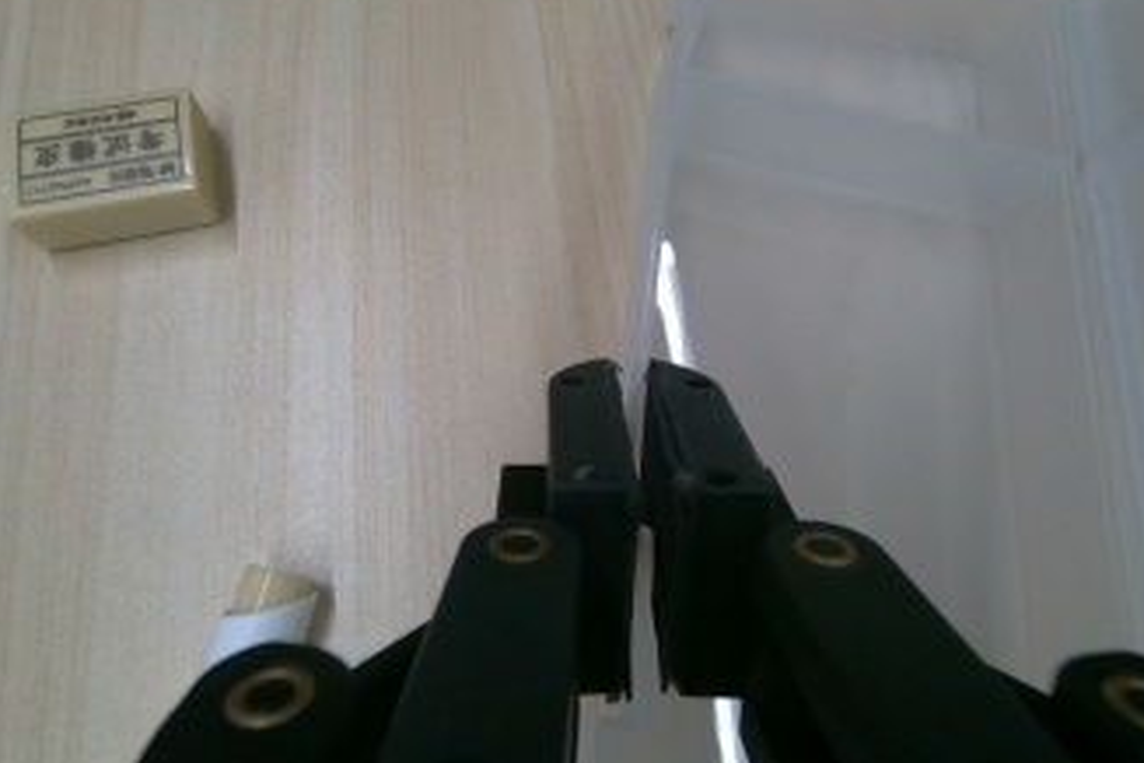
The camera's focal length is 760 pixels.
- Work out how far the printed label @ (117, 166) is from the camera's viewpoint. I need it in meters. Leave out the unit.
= 0.131
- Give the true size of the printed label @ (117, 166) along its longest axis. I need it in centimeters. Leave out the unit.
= 2.8
